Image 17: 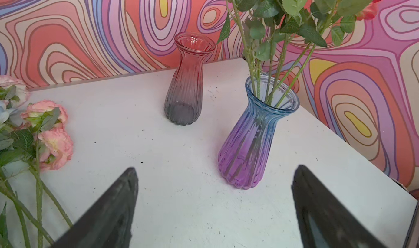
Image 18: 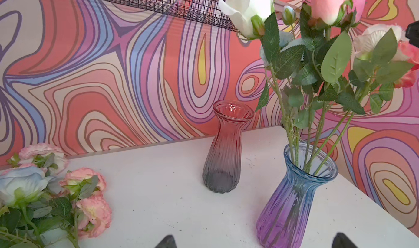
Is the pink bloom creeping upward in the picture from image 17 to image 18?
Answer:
no
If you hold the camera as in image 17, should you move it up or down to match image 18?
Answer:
up
